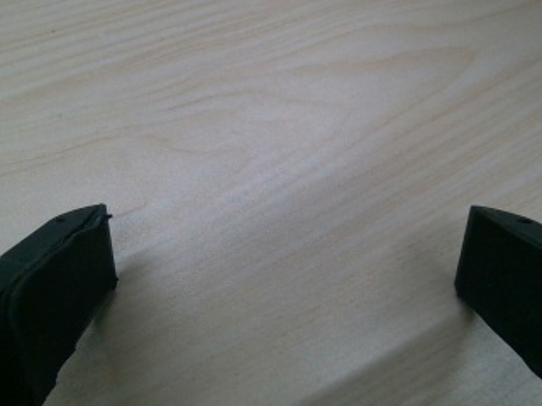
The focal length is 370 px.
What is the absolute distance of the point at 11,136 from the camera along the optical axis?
11.6 centimetres

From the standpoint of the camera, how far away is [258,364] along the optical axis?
8.9 cm

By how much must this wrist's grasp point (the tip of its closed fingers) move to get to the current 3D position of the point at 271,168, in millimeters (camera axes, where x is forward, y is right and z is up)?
(0, -4, 18)

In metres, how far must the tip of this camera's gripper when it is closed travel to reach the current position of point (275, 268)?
0.017

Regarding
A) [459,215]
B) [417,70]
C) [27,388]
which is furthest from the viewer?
[417,70]

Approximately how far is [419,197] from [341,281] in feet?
0.119

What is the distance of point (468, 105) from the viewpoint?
0.128 meters

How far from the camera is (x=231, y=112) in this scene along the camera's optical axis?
0.404 feet

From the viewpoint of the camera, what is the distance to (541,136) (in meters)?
0.123

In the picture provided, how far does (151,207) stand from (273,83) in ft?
0.199

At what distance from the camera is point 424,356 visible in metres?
0.092

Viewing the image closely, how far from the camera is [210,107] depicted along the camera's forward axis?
0.124 meters

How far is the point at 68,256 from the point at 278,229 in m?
0.055

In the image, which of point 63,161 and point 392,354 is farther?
point 63,161

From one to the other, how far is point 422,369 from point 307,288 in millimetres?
33

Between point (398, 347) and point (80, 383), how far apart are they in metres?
0.078

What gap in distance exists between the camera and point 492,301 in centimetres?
8.0

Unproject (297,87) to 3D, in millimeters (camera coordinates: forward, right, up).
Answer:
(129, 9, 41)

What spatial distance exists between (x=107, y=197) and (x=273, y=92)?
2.56 inches

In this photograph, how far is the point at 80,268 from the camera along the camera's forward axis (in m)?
0.073

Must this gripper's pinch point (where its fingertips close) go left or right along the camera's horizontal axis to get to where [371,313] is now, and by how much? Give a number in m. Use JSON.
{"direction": "right", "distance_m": 0.022}

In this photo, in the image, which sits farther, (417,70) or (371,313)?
(417,70)

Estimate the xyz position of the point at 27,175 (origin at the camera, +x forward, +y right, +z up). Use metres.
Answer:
(0.110, -0.075, 0.009)

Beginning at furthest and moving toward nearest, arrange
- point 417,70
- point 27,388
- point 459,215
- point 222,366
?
point 417,70
point 459,215
point 222,366
point 27,388

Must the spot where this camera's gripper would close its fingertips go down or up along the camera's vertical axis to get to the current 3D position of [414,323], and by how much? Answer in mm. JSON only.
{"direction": "down", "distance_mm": 23}

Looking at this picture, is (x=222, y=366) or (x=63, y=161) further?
(x=63, y=161)

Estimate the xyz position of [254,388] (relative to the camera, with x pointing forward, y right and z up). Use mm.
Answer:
(87, -4, -44)
